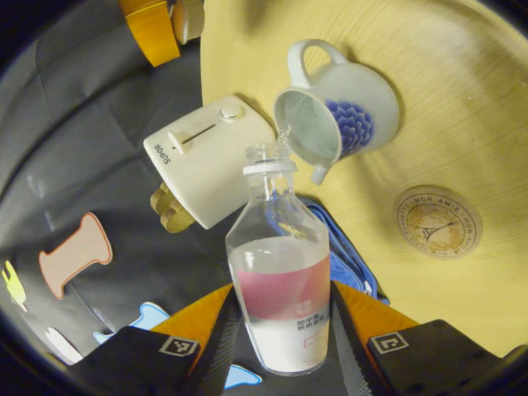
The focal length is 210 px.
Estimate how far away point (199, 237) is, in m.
0.396
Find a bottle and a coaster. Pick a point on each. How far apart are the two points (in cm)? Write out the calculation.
Bottle: at (278, 265), depth ≈ 9.5 cm
Coaster: at (438, 221), depth ≈ 18.0 cm
Offset across the image ≈ 17.1 cm
Depth offset = 18.0 − 9.5 = 8.5 cm
Distance = √(offset across the image² + depth offset²) = √(17.1² + 8.5²) = 19.1 cm
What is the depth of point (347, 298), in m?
0.106
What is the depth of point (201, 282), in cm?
36.9
